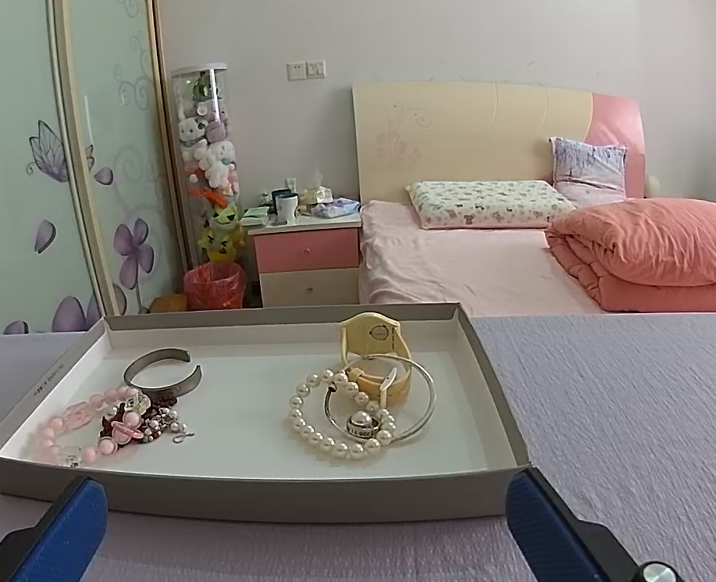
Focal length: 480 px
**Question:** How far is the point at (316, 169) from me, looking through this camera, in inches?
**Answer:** The camera is 88.5 in from the point at (316, 169).

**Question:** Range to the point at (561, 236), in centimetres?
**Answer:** I'd estimate 153.5 cm.

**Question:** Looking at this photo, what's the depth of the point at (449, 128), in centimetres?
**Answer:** The depth is 212.6 cm.

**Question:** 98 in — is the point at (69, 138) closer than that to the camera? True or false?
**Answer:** True.

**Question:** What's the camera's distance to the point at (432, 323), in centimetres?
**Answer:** About 41.0 cm from the camera.

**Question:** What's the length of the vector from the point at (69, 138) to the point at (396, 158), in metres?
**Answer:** roughly 1.396 m

